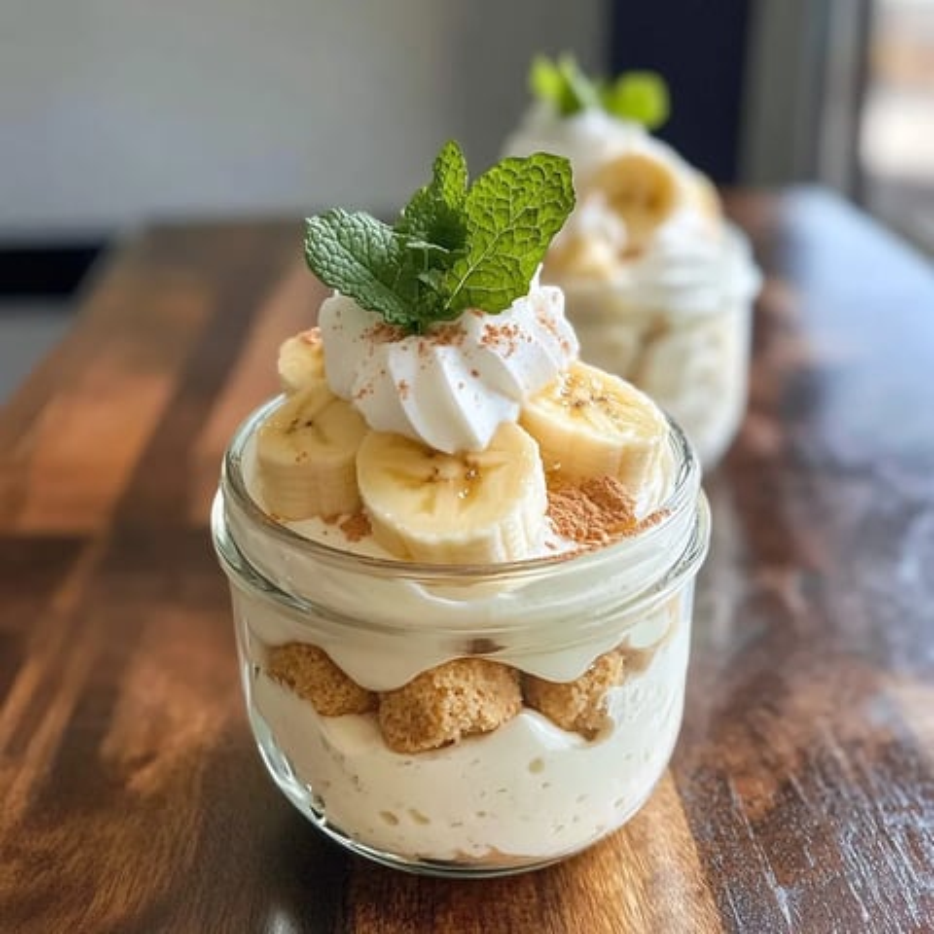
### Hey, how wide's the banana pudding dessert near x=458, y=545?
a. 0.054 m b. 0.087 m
b

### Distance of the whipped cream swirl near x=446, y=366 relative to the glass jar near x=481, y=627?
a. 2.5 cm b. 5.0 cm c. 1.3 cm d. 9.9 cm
b

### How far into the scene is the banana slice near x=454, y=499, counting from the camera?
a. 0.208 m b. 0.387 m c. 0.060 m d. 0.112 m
b

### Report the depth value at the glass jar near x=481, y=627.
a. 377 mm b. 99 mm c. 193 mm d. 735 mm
a

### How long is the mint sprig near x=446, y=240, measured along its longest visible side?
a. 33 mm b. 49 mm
b

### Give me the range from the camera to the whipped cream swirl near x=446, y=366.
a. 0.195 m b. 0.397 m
b

